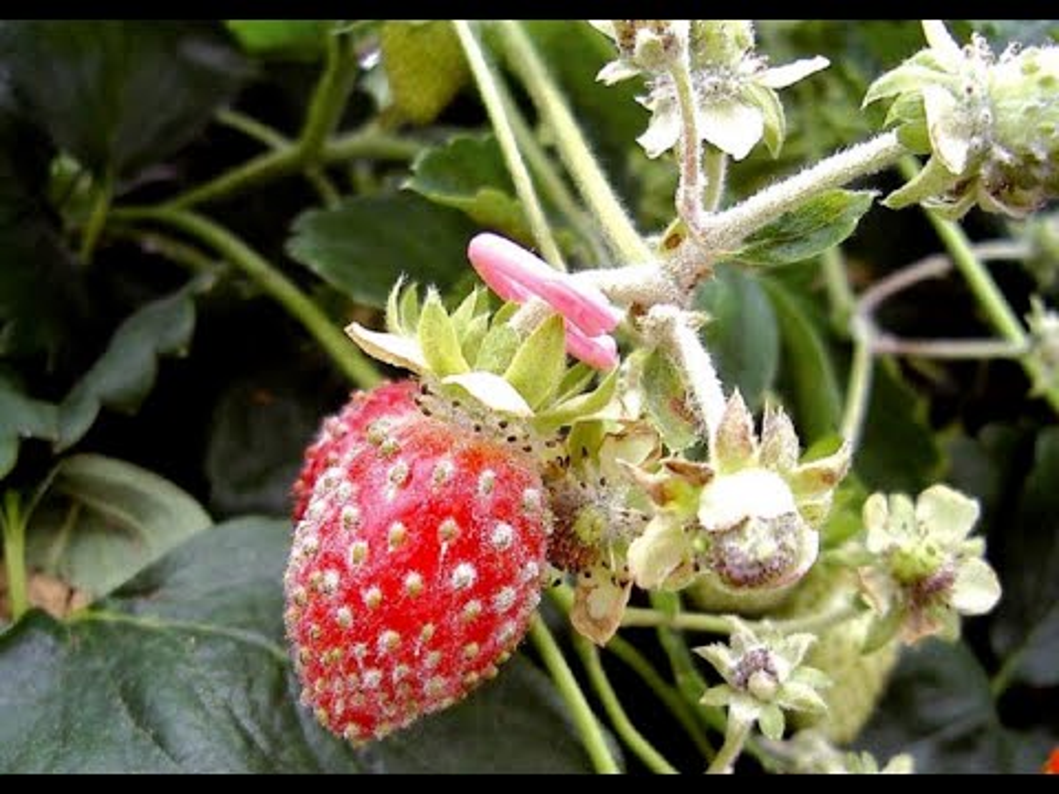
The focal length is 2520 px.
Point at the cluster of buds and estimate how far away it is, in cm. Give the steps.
Location: (709, 78)
Edges: (594, 23), (782, 111)
Size in pixels = √((782 − 594)² + (111 − 23)²) = 208 px
Physical size ≈ 2.1 cm
Distance = focal length × physical size / size in pixels = 2520 × 2.1 / 208 = 25.4 cm
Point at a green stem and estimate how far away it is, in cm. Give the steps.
Location: (268, 285)
Edges: (115, 210), (378, 373)
Size in pixels = √((378 − 115)² + (373 − 210)²) = 309 px
Physical size ≈ 4.2 cm
Distance = focal length × physical size / size in pixels = 2520 × 4.2 / 309 = 34.3 cm
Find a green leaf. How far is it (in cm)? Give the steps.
Location: (382, 243)
Edges: (287, 245), (466, 243)
Size in pixels = √((466 − 287)² + (245 − 243)²) = 179 px
Physical size ≈ 2.4 cm
Distance = focal length × physical size / size in pixels = 2520 × 2.4 / 179 = 33.8 cm
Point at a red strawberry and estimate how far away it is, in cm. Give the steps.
Location: (409, 561)
Edges: (369, 737), (440, 420)
Size in pixels = √((440 − 369)² + (737 − 420)²) = 325 px
Physical size ≈ 3.3 cm
Distance = focal length × physical size / size in pixels = 2520 × 3.3 / 325 = 25.6 cm
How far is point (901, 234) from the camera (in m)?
0.424
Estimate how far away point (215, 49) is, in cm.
37.8
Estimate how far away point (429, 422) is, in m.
0.258
